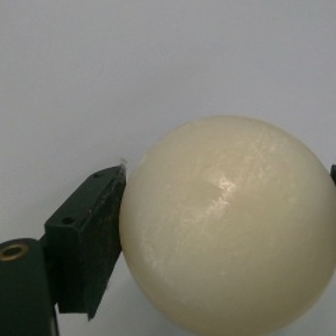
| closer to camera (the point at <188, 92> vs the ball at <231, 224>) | the ball at <231, 224> |
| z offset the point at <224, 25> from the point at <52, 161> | 43 mm |
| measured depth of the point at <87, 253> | 71 mm |
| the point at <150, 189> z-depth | 82 mm |
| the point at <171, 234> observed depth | 75 mm |
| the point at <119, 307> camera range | 147 mm |
